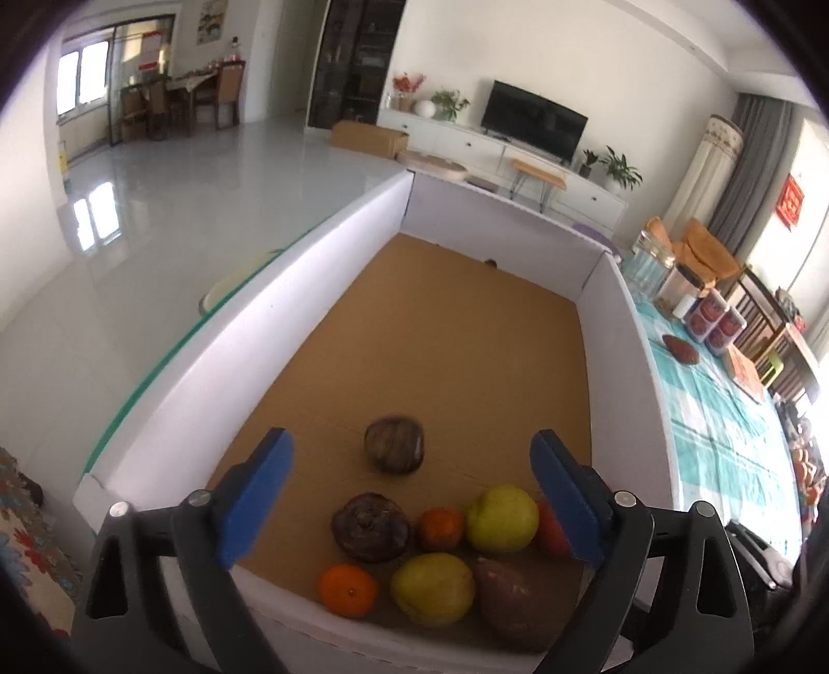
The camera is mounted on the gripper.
- How wide is the small dark fruit at <392, 440>, for grasping purposes (meters)?
- 0.039 m.
- Depth to the small dark fruit at <392, 440>, please. Answer in meters.
- 0.198 m.
- Compute the norm of the vector from the small dark fruit at <392, 440> to the dark round fruit at <369, 527>. Answer in meters.
- 0.059 m.
